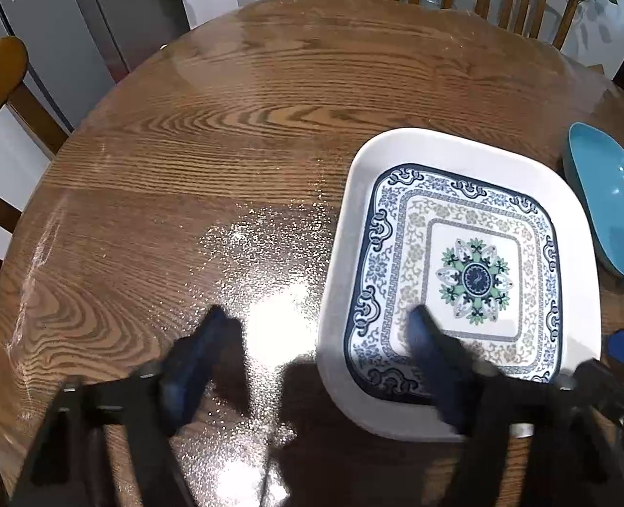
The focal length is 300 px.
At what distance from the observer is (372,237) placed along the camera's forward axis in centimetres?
13.8

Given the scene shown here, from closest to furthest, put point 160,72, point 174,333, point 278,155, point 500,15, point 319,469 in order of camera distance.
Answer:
1. point 319,469
2. point 174,333
3. point 278,155
4. point 160,72
5. point 500,15

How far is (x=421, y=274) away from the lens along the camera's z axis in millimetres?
130

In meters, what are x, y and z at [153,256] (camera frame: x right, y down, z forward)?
(-0.083, 0.003, 0.140)

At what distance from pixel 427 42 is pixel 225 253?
26.0 centimetres

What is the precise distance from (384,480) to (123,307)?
147 mm

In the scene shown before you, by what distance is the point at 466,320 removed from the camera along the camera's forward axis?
0.120m

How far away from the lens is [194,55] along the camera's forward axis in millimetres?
217

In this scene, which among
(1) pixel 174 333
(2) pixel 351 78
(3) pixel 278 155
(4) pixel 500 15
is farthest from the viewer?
(4) pixel 500 15

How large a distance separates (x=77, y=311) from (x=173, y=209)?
0.281ft

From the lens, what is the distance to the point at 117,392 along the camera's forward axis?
6.7 centimetres

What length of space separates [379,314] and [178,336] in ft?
0.299

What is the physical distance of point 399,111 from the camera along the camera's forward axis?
172 millimetres

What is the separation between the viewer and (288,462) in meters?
0.101

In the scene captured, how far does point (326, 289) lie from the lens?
118 mm

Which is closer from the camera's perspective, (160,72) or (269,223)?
(269,223)

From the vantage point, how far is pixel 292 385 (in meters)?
0.115

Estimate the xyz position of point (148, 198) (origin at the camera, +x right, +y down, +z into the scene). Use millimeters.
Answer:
(-97, -31, 154)

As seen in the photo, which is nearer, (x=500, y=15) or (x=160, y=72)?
(x=160, y=72)

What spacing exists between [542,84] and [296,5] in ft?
0.936

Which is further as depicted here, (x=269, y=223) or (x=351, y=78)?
(x=351, y=78)

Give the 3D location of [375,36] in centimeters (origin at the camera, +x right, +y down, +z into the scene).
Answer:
(5.7, -19.9, 21.5)

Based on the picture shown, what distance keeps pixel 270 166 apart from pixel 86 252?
0.412ft
